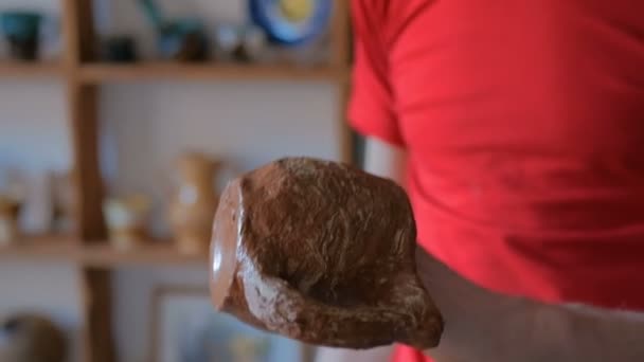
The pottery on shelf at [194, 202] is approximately 0.09 m in width.
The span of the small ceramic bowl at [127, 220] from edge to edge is 0.08 m.
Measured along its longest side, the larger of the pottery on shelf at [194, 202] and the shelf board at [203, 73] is the shelf board.
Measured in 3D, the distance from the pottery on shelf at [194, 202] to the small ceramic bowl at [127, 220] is 0.14 m.
